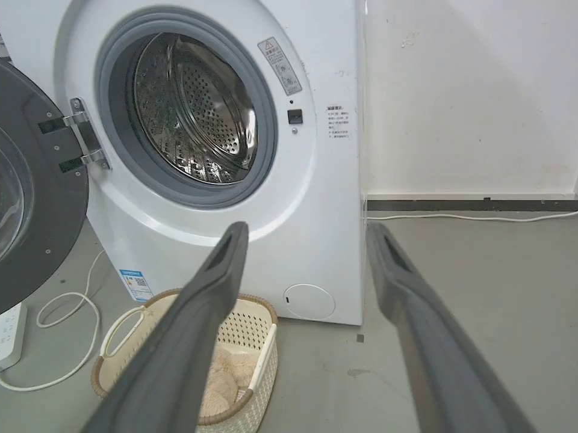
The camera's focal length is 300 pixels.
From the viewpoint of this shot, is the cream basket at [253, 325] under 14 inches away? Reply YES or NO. NO
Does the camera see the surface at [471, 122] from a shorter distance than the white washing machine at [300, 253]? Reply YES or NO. NO
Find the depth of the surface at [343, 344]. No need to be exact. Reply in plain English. Relative to the camera, the surface at [343, 344] sits at a depth of 26 inches.
